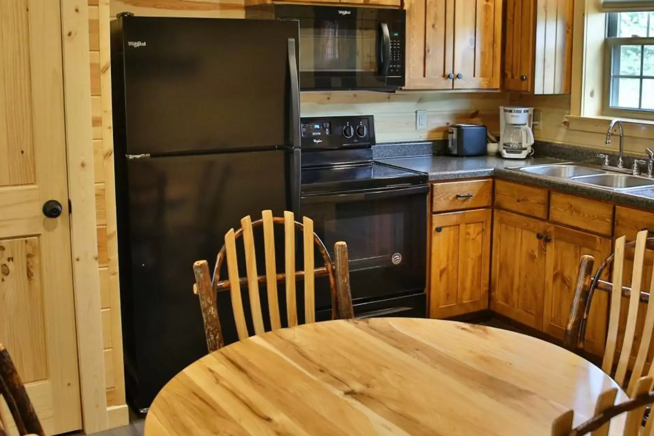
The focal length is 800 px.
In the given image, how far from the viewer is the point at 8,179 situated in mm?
2990

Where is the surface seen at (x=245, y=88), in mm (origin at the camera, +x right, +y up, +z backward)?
(-336, 535, -3301)

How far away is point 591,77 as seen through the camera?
4290 mm

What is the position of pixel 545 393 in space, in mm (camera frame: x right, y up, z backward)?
(481, -385, -1746)

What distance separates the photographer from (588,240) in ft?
11.7

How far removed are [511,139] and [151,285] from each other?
2271 millimetres

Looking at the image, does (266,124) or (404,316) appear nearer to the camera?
(266,124)

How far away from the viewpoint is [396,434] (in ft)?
5.17

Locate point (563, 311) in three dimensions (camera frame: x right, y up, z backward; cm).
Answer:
(113, -45, -377)

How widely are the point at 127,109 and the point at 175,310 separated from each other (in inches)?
33.5

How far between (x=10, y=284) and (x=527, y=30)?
9.35 feet

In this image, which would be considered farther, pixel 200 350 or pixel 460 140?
pixel 460 140

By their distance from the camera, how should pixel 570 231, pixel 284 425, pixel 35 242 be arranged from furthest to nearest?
pixel 570 231
pixel 35 242
pixel 284 425

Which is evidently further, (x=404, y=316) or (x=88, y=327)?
(x=404, y=316)

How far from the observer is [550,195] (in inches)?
148

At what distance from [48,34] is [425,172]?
1.85m

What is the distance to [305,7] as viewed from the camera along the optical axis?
12.3 ft

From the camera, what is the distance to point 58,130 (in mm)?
3021

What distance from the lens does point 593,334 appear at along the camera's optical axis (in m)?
3.64

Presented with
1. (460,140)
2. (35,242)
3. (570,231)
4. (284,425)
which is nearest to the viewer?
(284,425)

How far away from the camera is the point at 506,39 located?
440 centimetres

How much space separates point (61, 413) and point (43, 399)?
0.31 ft

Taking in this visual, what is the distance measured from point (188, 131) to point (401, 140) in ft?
5.31
